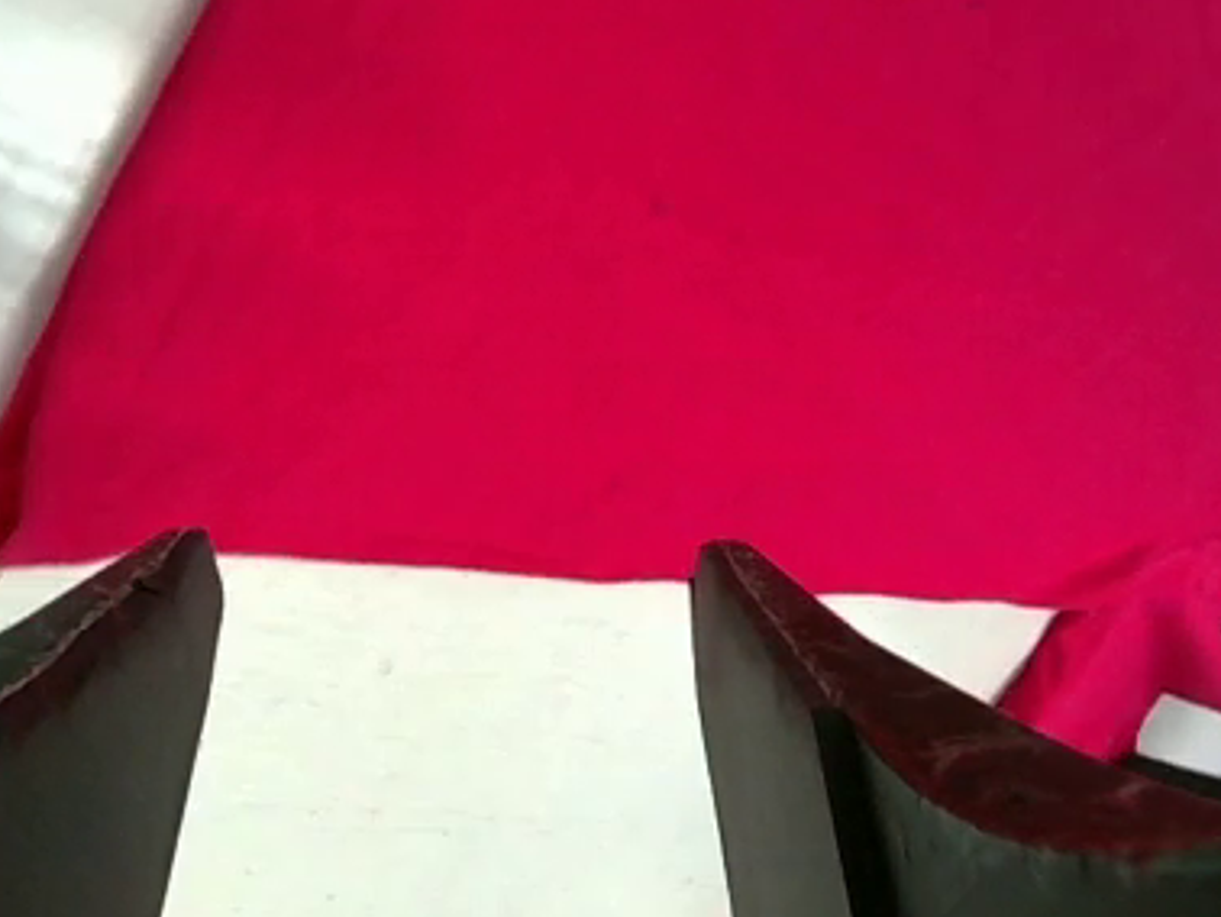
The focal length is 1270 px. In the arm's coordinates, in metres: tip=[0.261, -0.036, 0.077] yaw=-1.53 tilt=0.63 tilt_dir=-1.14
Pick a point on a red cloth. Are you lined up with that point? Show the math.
Red cloth: at (902, 111)
Going straight down, the gripper lands at: (239, 333)
Error right in the image ≈ 0.137 m
Error up in the image ≈ 0.002 m
Image right, in the arm's axes = (cos(yaw), sin(yaw)) = (cos(-1.53), sin(-1.53)) = (0.041, -0.999)
Image up, in the arm's axes = (-sin(yaw), cos(yaw)) = (0.999, 0.041)
Move = error right · image right + error up · image up = 0.137 · (0.041, -0.999) + 0.002 · (0.999, 0.041) = (0.008, -0.137) m
Goal = tip + move = (0.261, -0.036) + (0.008, -0.137) = (0.269, -0.173) m
Distance to move = √(0.008² + (-0.137)²) = 0.137 m
Lined up (within 0.02 m)? 0.137 ≥ 0.02, so no
